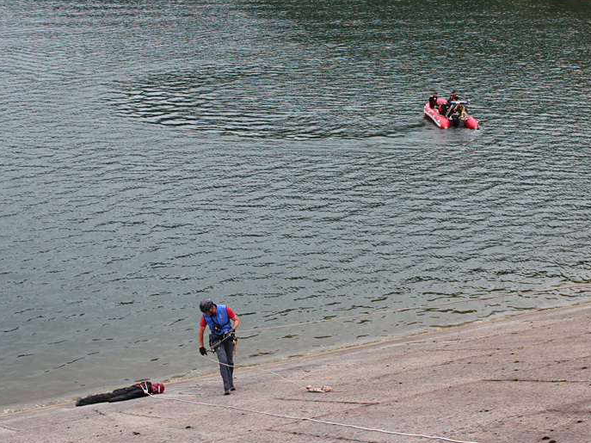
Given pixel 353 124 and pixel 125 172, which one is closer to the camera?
pixel 125 172

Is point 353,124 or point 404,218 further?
point 353,124

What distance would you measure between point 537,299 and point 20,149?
27.7 m

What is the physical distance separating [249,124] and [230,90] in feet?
28.1

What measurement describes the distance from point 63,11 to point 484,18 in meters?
48.6

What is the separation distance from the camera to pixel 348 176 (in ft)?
106

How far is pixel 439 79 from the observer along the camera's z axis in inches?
2027

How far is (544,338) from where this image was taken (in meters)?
15.8

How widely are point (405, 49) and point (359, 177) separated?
3379 cm

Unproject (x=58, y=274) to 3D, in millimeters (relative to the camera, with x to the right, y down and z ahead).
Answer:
(-8349, 1877, 22770)

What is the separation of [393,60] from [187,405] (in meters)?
48.8

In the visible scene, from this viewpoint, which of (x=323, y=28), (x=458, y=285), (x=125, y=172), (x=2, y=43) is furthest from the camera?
(x=323, y=28)

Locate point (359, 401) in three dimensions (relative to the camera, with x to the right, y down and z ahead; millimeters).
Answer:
(1243, 3506, 12452)

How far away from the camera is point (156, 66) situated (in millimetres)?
53568

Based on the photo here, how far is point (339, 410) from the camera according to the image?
11.9 metres

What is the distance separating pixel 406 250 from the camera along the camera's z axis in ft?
80.7

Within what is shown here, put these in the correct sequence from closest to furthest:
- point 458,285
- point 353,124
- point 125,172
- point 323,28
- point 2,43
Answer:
point 458,285, point 125,172, point 353,124, point 2,43, point 323,28

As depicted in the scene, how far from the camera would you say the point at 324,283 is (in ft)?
73.5

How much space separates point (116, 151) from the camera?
3516cm

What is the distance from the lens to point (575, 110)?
43.5 metres

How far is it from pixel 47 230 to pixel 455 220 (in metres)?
16.8

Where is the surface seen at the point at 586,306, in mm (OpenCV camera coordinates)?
(9217, 2700, 20048)

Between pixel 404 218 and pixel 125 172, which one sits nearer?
pixel 404 218
